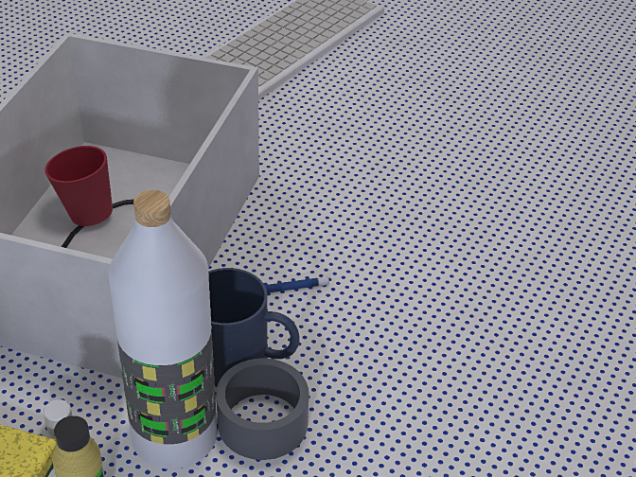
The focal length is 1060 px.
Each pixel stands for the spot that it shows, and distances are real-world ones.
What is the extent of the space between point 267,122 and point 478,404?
56.1 cm

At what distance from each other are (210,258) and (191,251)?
0.359 meters

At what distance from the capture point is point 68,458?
36.79 inches

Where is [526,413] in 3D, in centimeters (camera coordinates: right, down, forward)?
(22.0, 18.4, 112.5)

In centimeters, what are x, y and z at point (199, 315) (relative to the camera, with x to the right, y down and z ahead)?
(-10.5, 6.9, 93.9)

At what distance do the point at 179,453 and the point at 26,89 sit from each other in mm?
499

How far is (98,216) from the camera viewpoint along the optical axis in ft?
4.281

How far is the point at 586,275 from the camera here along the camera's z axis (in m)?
1.286

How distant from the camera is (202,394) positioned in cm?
100.6

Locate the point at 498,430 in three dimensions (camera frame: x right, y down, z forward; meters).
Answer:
(0.187, 0.199, 1.107)

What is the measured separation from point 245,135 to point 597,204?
1.531 feet

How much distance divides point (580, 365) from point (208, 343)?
1.442ft

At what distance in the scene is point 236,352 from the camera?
3.613 feet

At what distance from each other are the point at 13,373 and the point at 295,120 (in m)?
0.569

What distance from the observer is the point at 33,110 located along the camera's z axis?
4.245 feet

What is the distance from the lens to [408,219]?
4.448 ft

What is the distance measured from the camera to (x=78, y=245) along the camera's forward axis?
4.250ft

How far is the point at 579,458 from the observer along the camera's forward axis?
108.3cm
